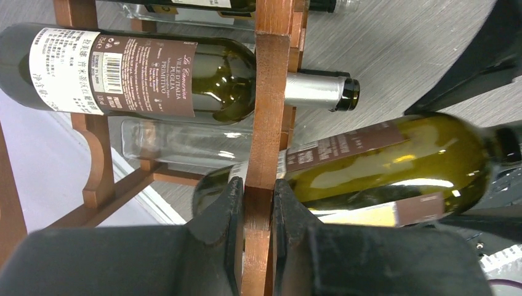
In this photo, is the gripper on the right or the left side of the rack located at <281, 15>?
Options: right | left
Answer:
left
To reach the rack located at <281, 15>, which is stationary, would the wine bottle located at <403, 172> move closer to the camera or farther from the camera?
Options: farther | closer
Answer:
closer
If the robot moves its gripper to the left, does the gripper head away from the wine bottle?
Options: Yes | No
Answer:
Yes
